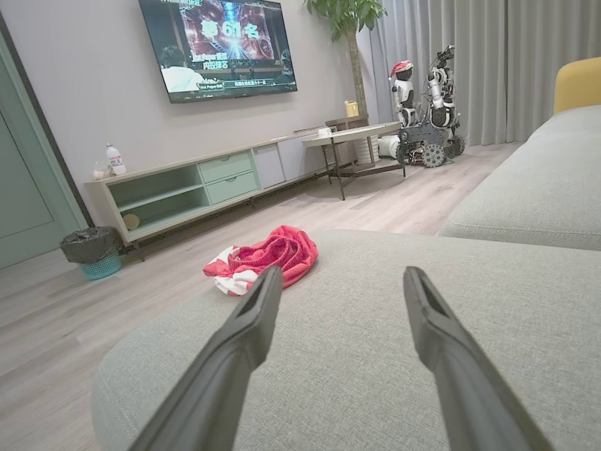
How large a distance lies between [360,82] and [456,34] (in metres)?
1.108

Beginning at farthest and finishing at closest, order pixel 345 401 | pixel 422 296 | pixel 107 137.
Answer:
pixel 107 137
pixel 345 401
pixel 422 296

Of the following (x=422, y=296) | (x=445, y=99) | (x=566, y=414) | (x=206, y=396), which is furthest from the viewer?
(x=445, y=99)

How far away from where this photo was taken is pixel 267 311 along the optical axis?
0.091 metres

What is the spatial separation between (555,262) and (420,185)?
2047 millimetres

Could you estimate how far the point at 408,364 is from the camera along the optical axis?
0.823 ft

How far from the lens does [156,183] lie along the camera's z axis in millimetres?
2175

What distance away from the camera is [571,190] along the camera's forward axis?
571mm

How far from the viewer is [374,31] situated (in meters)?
3.809

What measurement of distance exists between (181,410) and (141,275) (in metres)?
1.885

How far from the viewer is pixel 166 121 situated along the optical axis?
232.7cm

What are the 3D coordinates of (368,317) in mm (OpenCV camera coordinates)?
(74, 101, 324)

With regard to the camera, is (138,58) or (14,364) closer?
(14,364)

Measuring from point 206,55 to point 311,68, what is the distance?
115.9cm

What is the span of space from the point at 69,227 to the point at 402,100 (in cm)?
330.8

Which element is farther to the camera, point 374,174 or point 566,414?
point 374,174

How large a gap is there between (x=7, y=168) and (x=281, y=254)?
2.584 metres

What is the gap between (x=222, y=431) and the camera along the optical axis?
0.064 m

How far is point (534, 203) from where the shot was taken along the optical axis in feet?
1.879

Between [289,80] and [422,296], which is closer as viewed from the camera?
[422,296]

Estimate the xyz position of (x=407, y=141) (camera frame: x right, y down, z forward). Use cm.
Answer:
(108.8, -85.2, 308.5)

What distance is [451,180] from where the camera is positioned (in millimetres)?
2220

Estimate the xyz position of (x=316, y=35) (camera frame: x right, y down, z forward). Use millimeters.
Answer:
(171, -1900, 3226)
